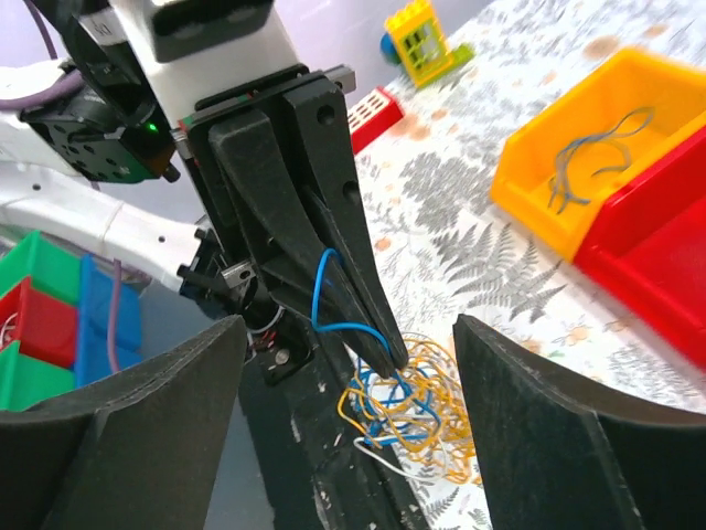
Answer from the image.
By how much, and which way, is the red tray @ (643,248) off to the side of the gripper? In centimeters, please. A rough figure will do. right 26 cm
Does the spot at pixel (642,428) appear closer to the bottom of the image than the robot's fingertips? yes
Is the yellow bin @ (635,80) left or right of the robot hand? right
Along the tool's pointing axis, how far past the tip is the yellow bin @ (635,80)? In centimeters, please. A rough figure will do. 32 cm
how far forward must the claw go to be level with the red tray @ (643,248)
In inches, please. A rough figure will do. 7 in
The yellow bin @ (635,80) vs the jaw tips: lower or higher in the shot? higher
